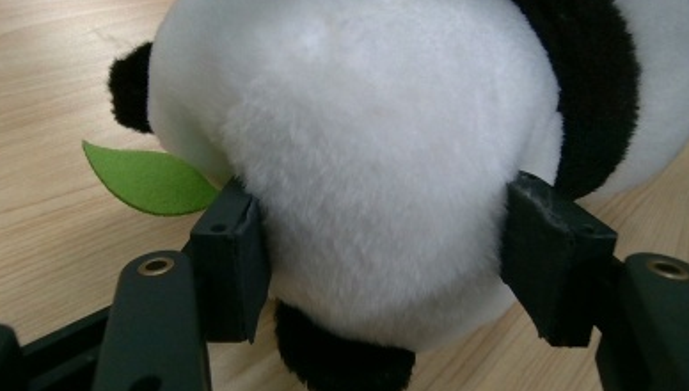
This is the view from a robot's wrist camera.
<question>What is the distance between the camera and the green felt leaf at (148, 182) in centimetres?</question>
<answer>17.2</answer>
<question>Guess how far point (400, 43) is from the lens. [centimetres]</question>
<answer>7.9</answer>
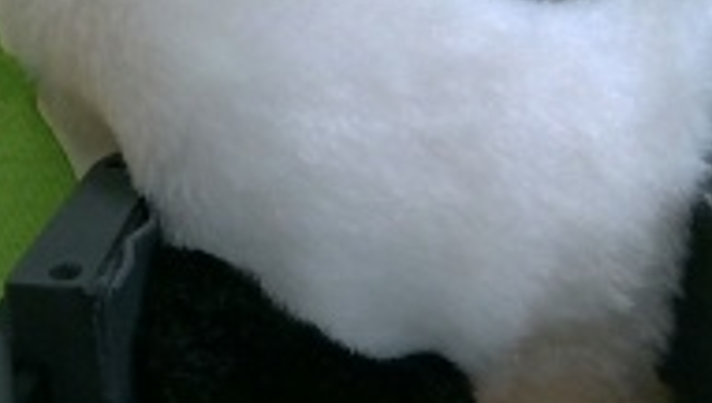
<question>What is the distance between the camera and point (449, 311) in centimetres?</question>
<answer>9.5</answer>
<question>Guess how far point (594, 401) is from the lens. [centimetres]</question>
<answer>9.4</answer>
